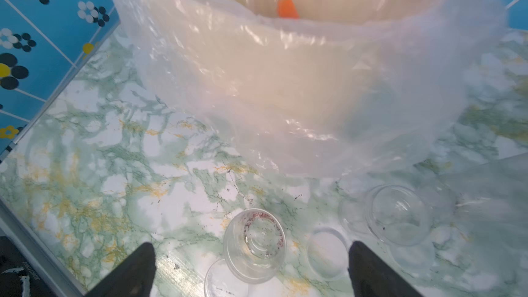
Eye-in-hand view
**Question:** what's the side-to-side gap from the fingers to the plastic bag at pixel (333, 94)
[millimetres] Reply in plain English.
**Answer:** 41 mm to the right, more or less.

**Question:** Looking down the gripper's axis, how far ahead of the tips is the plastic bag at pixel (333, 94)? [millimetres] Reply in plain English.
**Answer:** Approximately 34 mm.

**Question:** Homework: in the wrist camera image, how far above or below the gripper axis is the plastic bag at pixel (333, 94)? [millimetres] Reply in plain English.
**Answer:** 61 mm up relative to the gripper axis.

